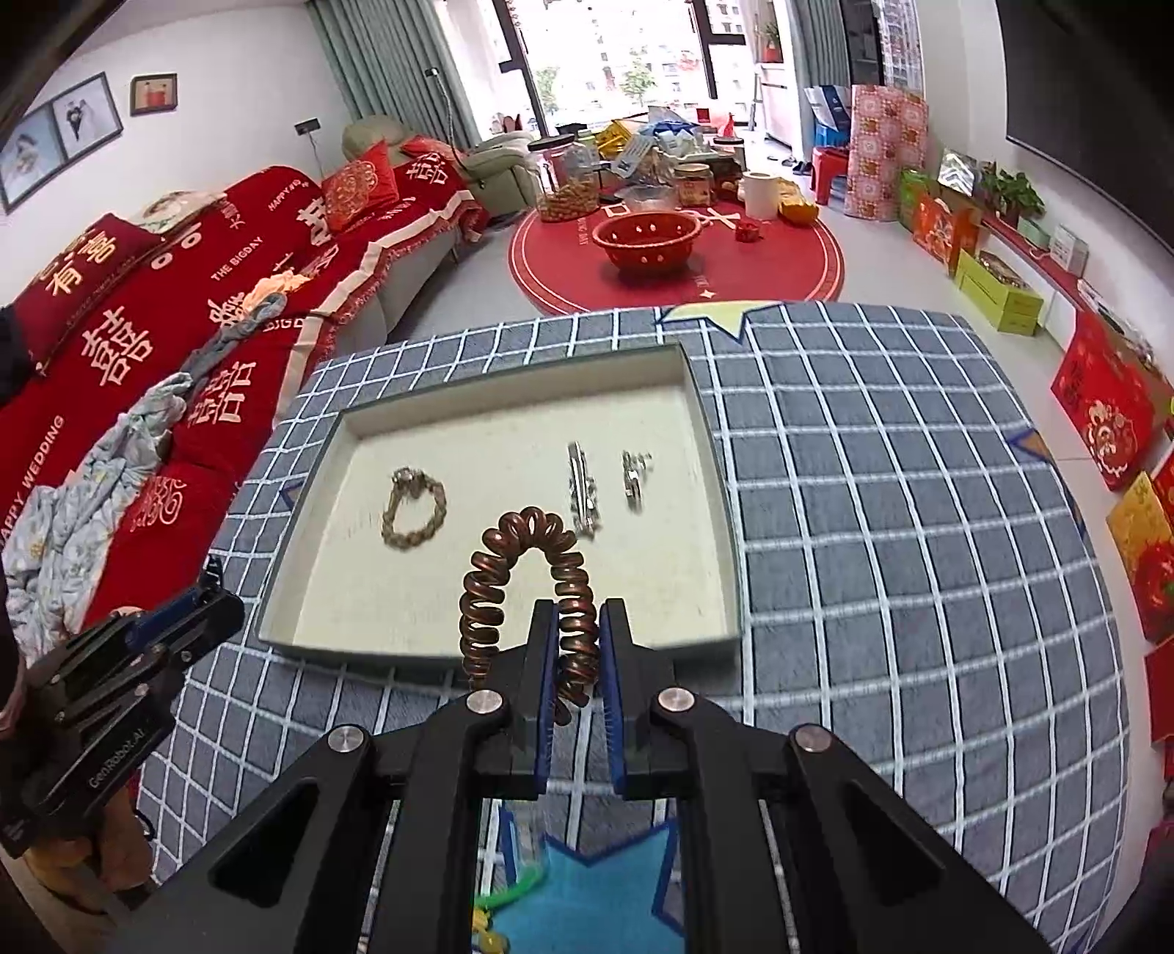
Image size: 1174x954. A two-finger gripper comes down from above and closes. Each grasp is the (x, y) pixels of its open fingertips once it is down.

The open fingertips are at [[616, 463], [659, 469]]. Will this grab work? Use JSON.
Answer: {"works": true}

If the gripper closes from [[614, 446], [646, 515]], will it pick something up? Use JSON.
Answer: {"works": true}

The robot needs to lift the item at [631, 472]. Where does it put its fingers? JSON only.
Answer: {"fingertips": [[610, 472], [666, 467]]}

